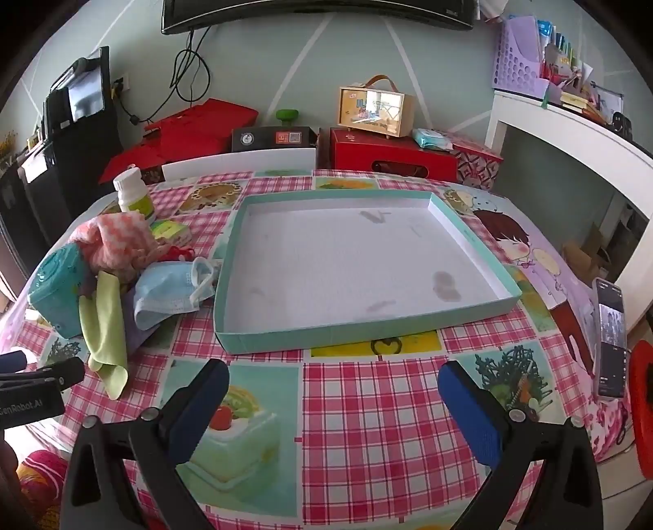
Question: At what distance from the camera does the empty teal cardboard tray at (327, 336) appear (metres)? Leave out the unit.
Answer: 0.19

